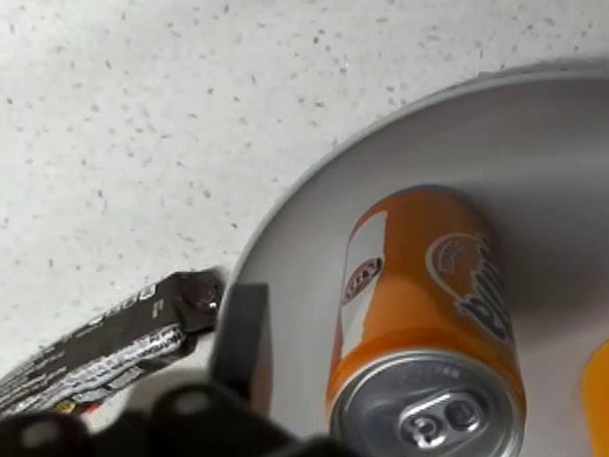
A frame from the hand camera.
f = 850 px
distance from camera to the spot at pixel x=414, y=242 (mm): 276
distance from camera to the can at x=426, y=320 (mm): 236
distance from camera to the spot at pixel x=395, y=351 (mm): 228
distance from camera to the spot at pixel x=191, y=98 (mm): 309
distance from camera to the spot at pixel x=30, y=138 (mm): 322
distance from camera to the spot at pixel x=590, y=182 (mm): 307
